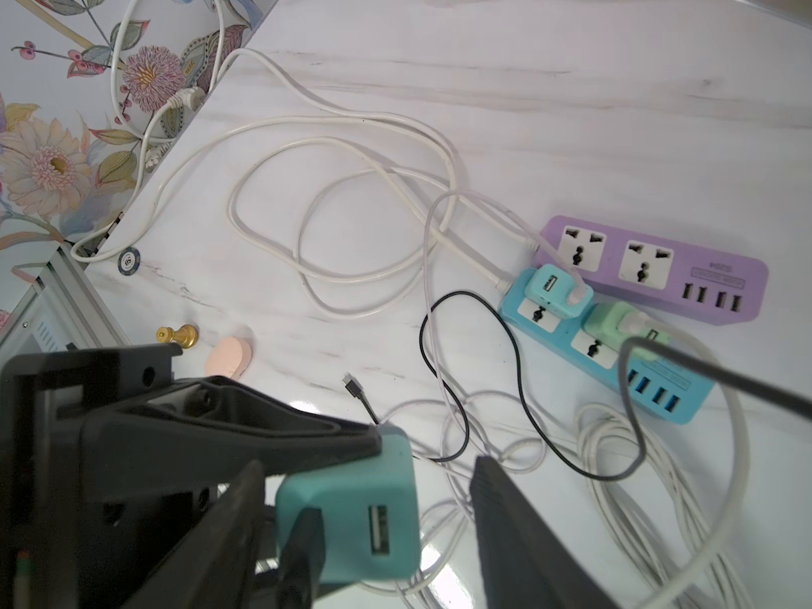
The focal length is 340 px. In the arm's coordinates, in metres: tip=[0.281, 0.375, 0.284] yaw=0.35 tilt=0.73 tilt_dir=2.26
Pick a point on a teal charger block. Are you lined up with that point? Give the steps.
Teal charger block: at (362, 496)
Going straight down, the gripper lands at: (361, 486)
Gap right in the image ≈ 0.000 m
Gap up in the image ≈ -0.002 m
Image right, in the arm's axes = (cos(yaw), sin(yaw)) = (cos(0.35), sin(0.35)) = (0.939, 0.343)
Image up, in the arm's axes = (-sin(yaw), cos(yaw)) = (-0.343, 0.939)
Move = gap right × image right + gap up × image up = 0.000 × (0.939, 0.343) + (-0.002) × (-0.343, 0.939) = (0.001, -0.002) m
Target = tip + move = (0.281, 0.375) + (0.001, -0.002) = (0.282, 0.373) m
Distance to move = √(0.001² + (-0.002)²) = 0.002 m
Lined up (within 0.02 m)? 0.002 < 0.02, so yes
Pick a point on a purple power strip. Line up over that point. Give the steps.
Purple power strip: at (704, 284)
Going straight down, the gripper lands at: (361, 486)
Gap right in the image ≈ 0.216 m
Gap up in the image ≈ 0.094 m
Image right, in the arm's axes = (cos(yaw), sin(yaw)) = (cos(0.35), sin(0.35)) = (0.939, 0.343)
Image up, in the arm's axes = (-sin(yaw), cos(yaw)) = (-0.343, 0.939)
Move = gap right × image right + gap up × image up = 0.216 × (0.939, 0.343) + 0.094 × (-0.343, 0.939) = (0.171, 0.162) m
Target = tip + move = (0.281, 0.375) + (0.171, 0.162) = (0.452, 0.537) m
Distance to move = √(0.171² + 0.162²) = 0.236 m
Lined up before moving (within 0.02 m)? 0.236 ≥ 0.02, so no
